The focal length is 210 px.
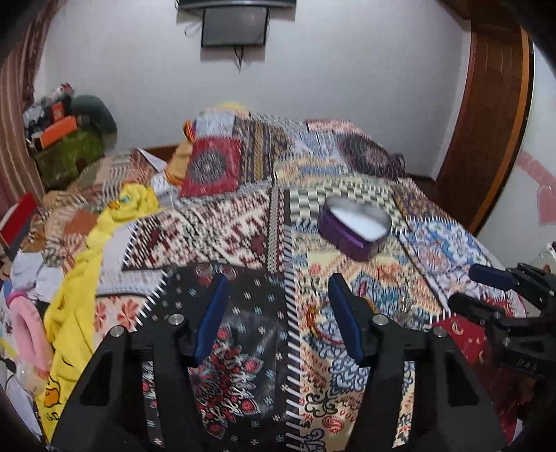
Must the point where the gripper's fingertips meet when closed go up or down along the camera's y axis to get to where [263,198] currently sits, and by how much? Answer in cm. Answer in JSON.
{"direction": "up", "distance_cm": 7.4}

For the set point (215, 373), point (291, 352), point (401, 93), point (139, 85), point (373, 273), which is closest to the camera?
point (215, 373)

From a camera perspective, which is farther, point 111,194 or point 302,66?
point 302,66

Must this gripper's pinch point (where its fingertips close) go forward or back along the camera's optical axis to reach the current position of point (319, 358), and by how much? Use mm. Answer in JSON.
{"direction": "forward", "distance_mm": 20}

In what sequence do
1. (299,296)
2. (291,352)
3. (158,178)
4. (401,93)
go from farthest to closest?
1. (401,93)
2. (158,178)
3. (299,296)
4. (291,352)

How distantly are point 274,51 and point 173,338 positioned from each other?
4.907ft

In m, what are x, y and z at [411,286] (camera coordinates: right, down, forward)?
(0.154, 0.072, 0.205)

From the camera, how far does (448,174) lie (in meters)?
1.580

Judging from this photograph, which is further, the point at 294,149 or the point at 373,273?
the point at 294,149

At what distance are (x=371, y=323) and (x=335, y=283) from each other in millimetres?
35

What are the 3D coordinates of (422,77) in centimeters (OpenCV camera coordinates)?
(119.3, -122.3, 114.8)

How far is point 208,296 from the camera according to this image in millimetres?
89

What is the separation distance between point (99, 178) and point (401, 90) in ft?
6.745

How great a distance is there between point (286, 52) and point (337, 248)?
4.526ft

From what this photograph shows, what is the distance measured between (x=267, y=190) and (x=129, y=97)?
1.469 meters

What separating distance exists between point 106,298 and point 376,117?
1829 mm

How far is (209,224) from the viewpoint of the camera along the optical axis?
0.271 metres

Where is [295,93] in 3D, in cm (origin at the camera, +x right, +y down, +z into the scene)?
(11.2, -88.6, 124.8)

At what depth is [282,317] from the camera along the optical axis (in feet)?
0.580

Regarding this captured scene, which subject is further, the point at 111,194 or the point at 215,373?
the point at 111,194

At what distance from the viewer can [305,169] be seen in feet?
1.635

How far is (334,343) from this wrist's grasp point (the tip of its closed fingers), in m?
0.092

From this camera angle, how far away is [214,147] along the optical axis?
1.840 ft

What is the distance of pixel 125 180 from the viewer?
0.695 metres

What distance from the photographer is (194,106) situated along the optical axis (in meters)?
1.194

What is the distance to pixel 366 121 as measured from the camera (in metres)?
1.431

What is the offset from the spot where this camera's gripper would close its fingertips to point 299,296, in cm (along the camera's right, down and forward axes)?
(2.0, 3.6, 7.0)
